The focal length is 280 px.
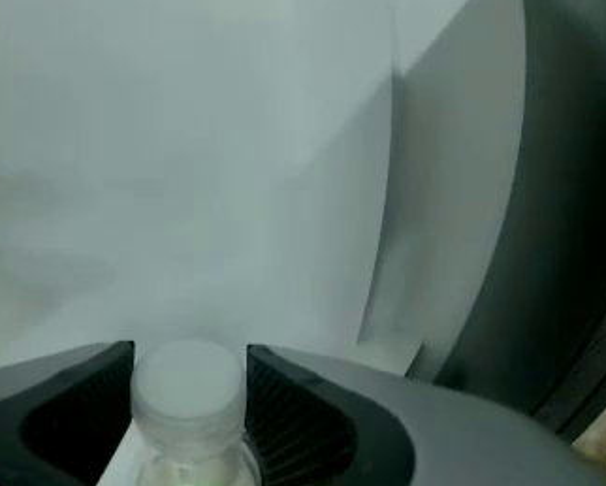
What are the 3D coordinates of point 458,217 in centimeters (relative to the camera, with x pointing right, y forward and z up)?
(24.7, 46.2, 3.5)

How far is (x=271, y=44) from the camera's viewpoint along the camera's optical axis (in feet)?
1.189

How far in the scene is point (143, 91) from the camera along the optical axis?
0.227m

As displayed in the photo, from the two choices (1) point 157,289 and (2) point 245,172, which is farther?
(2) point 245,172

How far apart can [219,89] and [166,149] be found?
0.349ft

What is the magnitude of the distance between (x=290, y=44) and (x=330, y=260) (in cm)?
36.6

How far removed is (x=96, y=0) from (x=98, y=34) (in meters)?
0.034

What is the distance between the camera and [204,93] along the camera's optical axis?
290mm

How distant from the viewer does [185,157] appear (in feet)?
0.968

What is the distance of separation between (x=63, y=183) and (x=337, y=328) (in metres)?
0.528

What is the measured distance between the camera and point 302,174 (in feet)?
1.601

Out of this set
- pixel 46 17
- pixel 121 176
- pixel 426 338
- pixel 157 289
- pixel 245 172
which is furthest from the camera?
pixel 426 338

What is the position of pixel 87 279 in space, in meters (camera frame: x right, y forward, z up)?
(-0.213, 0.233, -0.044)

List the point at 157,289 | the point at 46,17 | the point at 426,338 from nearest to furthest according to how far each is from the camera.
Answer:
the point at 46,17 < the point at 157,289 < the point at 426,338

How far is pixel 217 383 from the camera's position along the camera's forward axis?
85 millimetres

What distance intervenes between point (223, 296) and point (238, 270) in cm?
4.7

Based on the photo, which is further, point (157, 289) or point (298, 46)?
point (298, 46)

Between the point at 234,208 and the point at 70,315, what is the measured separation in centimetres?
25.2

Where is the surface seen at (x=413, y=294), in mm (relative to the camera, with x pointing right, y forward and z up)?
(205, 555, -95)

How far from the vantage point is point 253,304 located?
1.644ft

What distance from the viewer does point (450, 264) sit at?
19.56 inches

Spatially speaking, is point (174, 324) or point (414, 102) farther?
point (414, 102)

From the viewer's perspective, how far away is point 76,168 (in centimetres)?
19.3
